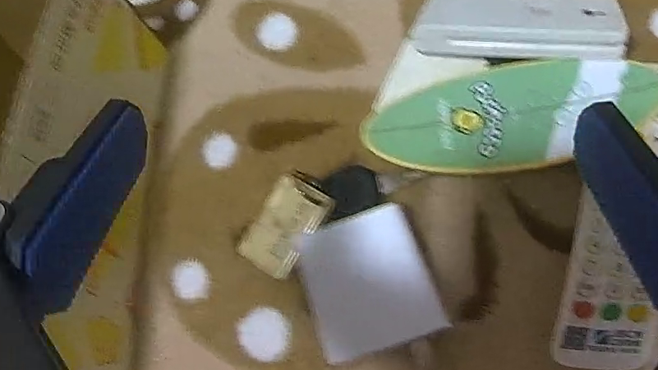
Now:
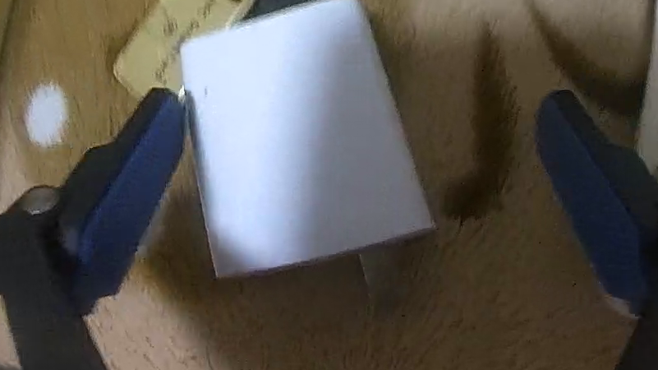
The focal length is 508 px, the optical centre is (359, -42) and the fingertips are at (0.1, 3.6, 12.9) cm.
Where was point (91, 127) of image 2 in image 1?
[228, 287]
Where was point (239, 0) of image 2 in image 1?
[323, 205]
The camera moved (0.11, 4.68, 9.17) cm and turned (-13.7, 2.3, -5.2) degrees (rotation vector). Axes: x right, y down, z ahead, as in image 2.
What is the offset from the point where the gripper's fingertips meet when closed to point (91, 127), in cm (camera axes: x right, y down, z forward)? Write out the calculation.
Same point in image 1: (228, 287)
Lens distortion: large, but it has little effect on this depth
Corrected for the turn = (228, 287) rotated by (13.7, -2.3, 5.2) degrees = (200, 126)
Parallax in x = 200 - 91 = 109 px
Pixels from centre = 200 - 359 = -159 px
Depth = (focal length * move right - pixels from centre * move ahead) / parallax = (508 * 0.11 - (-159) * 9.17) / 109 = (55.88 - (-1458.03)) / 109 = 1513.91 / 109 = 13.9 cm
Right of the camera ≈ -8.5 cm
Down from the camera ≈ 5.4 cm
From the fingertips = (right, down, depth) - fingertips = (-8.5, 5.4, 13.9) - (0.1, 3.6, 12.9) = (-8.6, 1.8, 1.0) cm
If I closed now, would that point be between the fingertips? no
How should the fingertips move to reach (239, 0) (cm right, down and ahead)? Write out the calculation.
Same point in image 1: (323, 205)
Lens distortion: too large to triangulate
Depth by eye ≈ 15.0 cm
Right of the camera = (x - centre x) * depth / focal length = (239 - 359) * 15.0 / 508 = -3.5 cm
Down from the camera = (y - centre y) * depth / focal length = (0 - (-42)) * 15.0 / 508 = 1.2 cm
From the fingertips = (right, down, depth) - fingertips = (-3.5, 1.2, 15.0) - (0.1, 3.6, 12.9) = (-3.6, -2.4, 2.1) cm
If I closed now, would that point be between the fingertips? no
